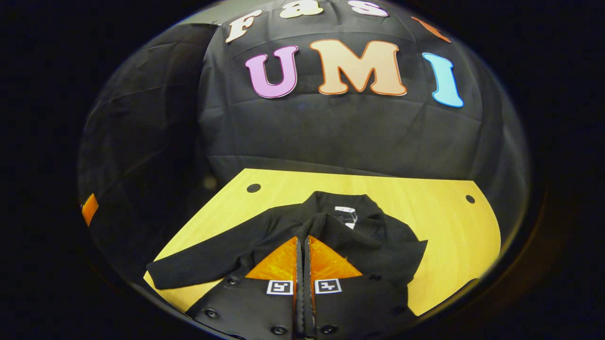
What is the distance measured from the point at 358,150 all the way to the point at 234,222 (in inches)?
23.27

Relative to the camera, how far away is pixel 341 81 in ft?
1.627

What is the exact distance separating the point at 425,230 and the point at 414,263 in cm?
14.1

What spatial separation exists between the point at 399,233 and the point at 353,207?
15.6cm

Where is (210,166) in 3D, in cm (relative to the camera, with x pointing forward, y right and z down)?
(104.6, -68.2, -15.6)

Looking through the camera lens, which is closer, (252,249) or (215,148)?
(252,249)

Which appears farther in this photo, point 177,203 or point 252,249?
point 177,203

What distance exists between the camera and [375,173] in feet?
2.181

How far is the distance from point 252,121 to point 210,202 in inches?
20.57

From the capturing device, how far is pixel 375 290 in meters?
0.054

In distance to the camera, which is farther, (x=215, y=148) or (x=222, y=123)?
(x=215, y=148)

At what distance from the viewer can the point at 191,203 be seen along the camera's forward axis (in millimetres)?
932

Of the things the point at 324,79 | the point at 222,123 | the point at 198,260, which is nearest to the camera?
the point at 198,260

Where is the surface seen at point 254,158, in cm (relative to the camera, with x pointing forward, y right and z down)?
(88.1, -26.4, -17.7)

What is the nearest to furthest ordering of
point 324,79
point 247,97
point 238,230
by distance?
point 238,230 → point 324,79 → point 247,97

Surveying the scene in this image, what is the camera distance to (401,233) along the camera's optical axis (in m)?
0.305

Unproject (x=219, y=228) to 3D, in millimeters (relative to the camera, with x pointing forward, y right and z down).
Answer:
(389, -231, 144)

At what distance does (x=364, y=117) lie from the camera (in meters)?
0.554

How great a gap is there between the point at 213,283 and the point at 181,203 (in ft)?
3.013

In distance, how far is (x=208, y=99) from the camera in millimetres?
728

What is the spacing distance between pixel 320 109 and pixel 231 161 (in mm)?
670

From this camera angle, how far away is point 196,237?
353 millimetres

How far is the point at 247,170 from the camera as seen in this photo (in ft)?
2.367
